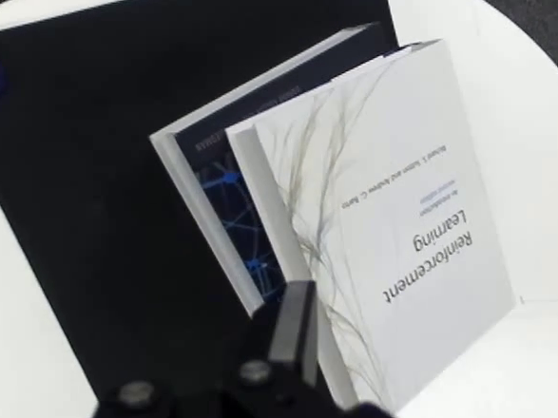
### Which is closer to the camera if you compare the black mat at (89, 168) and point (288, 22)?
black mat at (89, 168)

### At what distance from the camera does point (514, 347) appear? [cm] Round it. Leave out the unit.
75

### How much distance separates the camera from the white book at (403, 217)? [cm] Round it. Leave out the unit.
46

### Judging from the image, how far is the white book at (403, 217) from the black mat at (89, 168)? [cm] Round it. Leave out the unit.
22

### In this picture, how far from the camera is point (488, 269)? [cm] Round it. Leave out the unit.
52

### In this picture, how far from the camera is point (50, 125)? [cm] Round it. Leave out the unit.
45

